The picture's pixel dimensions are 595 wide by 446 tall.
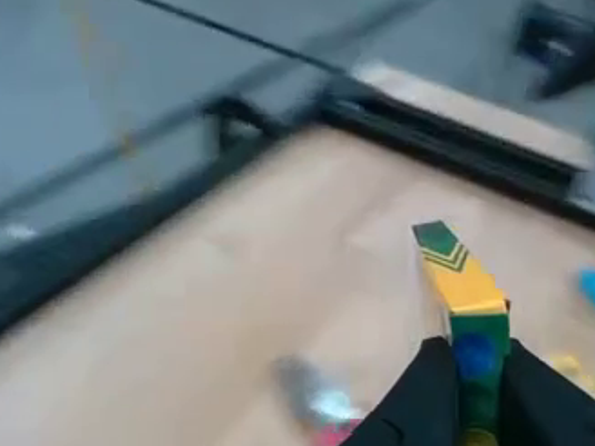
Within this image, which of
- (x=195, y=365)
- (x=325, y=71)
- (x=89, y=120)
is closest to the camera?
(x=195, y=365)

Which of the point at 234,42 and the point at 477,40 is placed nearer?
the point at 234,42

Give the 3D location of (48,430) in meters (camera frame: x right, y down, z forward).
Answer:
(-0.136, 0.116, 0.352)

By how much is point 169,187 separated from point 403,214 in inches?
7.73

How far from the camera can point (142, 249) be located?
473 mm

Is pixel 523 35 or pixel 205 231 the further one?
pixel 523 35

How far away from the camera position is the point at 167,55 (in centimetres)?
277.2

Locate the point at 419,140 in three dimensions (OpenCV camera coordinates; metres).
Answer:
(0.124, -0.084, 0.589)

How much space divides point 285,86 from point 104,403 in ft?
7.752

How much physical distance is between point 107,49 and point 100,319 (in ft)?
8.459

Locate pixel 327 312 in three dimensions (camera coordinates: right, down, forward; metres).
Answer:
(0.023, 0.065, 0.426)

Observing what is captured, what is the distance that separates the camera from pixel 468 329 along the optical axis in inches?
3.45

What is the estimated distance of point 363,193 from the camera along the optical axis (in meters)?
0.541

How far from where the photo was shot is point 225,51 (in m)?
2.859

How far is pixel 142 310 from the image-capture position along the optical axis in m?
0.423

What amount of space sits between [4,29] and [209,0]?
985mm

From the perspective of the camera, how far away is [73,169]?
2.061 meters

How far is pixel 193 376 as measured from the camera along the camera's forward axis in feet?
1.250

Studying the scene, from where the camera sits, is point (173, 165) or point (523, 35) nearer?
point (173, 165)

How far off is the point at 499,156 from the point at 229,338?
1.098 ft

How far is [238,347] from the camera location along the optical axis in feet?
1.311

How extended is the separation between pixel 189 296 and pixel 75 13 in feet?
9.743

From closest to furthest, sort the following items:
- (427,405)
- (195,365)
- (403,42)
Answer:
(427,405), (195,365), (403,42)
